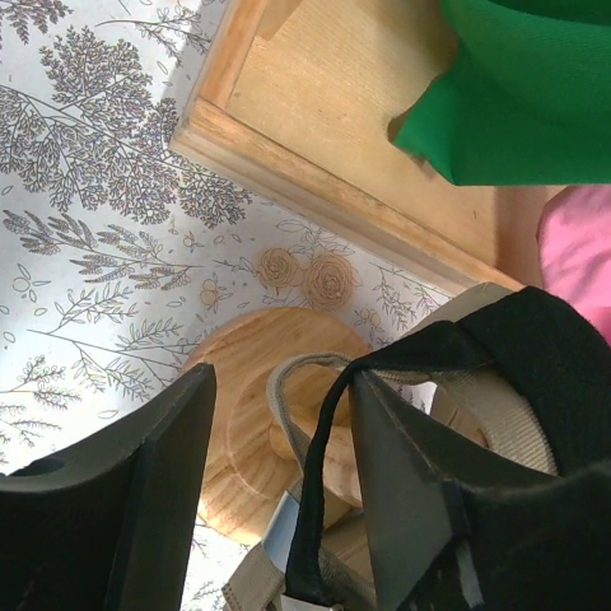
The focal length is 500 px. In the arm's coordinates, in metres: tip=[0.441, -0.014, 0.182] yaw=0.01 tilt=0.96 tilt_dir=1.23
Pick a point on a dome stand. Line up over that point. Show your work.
Dome stand: pixel (246, 420)
Where the gripper would land: (160, 341)
Gap right in the picture: about 0.047 m
Gap up in the picture: about -0.047 m
Picture right, in the arm's axes = (cos(yaw), sin(yaw)) = (cos(0.01), sin(0.01)) = (1.000, 0.010)
Picture up, in the arm's axes = (-sin(yaw), cos(yaw)) = (-0.010, 1.000)
Move = gap right * picture right + gap up * picture up = 0.047 * (1.000, 0.010) + (-0.047) * (-0.010, 1.000) = (0.047, -0.047) m
Target = tip + move = (0.441, -0.014) + (0.047, -0.047) = (0.488, -0.061) m
Distance to move = sqrt(0.047^2 + (-0.047)^2) = 0.066 m
Lined up to begin with (within 0.02 m)? 0.066 >= 0.02, so no
